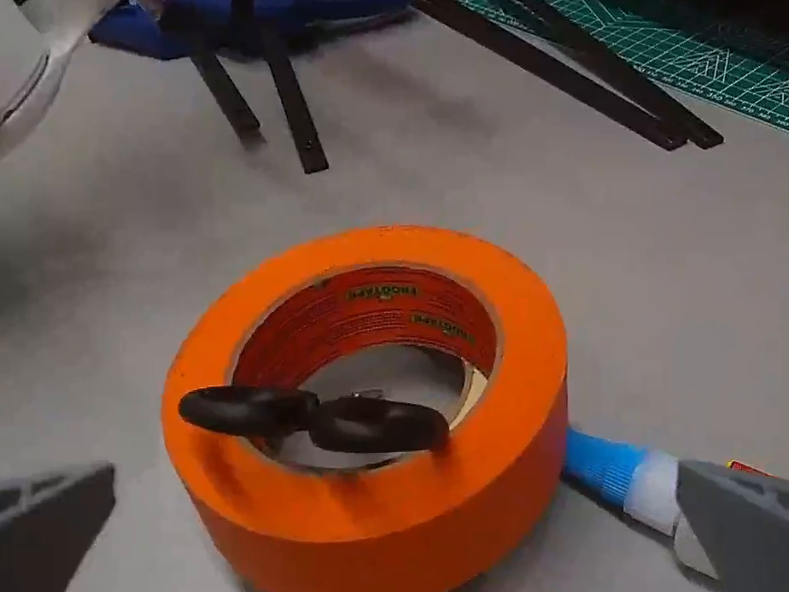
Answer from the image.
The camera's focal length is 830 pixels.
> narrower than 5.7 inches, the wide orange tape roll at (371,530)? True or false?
True
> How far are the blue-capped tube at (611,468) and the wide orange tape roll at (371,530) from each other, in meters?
0.089 meters
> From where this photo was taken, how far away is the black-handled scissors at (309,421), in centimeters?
19.5 centimeters
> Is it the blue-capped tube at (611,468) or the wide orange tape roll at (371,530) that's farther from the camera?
The blue-capped tube
